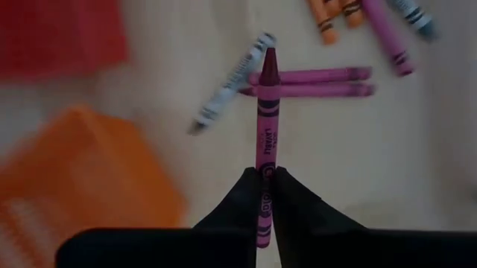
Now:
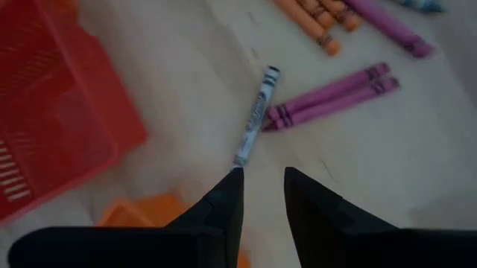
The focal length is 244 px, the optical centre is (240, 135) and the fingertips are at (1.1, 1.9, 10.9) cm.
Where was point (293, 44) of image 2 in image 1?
[295, 20]
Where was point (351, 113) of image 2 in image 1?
[324, 104]
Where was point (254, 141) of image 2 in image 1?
[229, 99]
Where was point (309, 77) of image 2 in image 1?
[299, 57]
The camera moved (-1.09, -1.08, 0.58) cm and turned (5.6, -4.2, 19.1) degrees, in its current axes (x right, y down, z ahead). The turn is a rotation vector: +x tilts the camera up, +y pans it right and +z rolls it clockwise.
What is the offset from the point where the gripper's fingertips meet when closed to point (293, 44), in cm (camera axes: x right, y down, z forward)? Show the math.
Same point in image 1: (295, 20)
Lens distortion: small
Corrected for the turn = (295, 20) rotated by (-5.6, 4.2, -19.1) degrees = (275, 32)
Disparity in x = 275 - 293 = -18 px
Pixels from centre = 275 - 240 = 35 px
Depth = (focal length * move right - pixels from centre * move ahead) / disparity = (244 * (-1.09) - 35 * 0.58) / (-18) = (-265.96 - 20.3) / (-18) = -286.26 / (-18) = 15.9 cm
Right of the camera = (x - centre x) * depth / focal length = (293 - 240) * 15.9 / 244 = 3.5 cm
Down from the camera = (y - centre y) * depth / focal length = (44 - 135) * 15.9 / 244 = -5.9 cm
Offset = (right, down, depth) - fingertips = (3.5, -5.9, 15.9) - (1.1, 1.9, 10.9) = (2.4, -7.8, 5.0) cm
Between the fingers? no
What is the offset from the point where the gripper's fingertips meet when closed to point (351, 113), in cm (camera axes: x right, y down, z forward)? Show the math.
Same point in image 1: (324, 104)
Lens distortion: small
Corrected for the turn = (324, 104) rotated by (-5.6, 4.2, -19.1) degrees = (332, 98)
Disparity in x = 332 - 351 = -19 px
Pixels from centre = 332 - 240 = 92 px
Depth = (focal length * move right - pixels from centre * move ahead) / disparity = (244 * (-1.09) - 92 * 0.58) / (-19) = (-265.96 - 53.36) / (-19) = -319.32 / (-19) = 16.8 cm
Right of the camera = (x - centre x) * depth / focal length = (351 - 240) * 16.8 / 244 = 7.6 cm
Down from the camera = (y - centre y) * depth / focal length = (113 - 135) * 16.8 / 244 = -1.5 cm
Offset = (right, down, depth) - fingertips = (7.6, -1.5, 16.8) - (1.1, 1.9, 10.9) = (6.5, -3.4, 5.9) cm
Between the fingers? no
